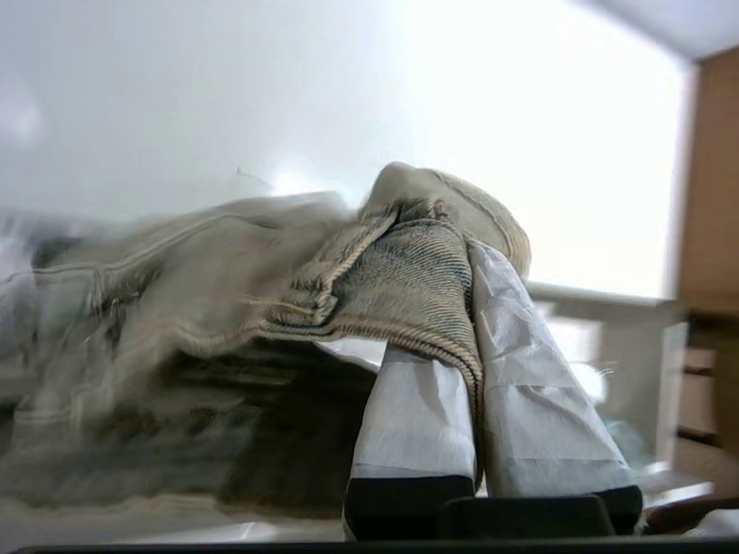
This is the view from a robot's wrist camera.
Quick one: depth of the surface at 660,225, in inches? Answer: about 27 inches
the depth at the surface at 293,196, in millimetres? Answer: about 454 millimetres
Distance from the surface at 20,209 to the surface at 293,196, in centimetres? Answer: about 20 centimetres
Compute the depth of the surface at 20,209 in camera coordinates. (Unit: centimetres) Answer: about 37 centimetres
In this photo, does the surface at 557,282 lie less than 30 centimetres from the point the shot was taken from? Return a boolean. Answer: false
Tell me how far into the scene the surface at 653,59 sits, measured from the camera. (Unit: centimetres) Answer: about 66 centimetres
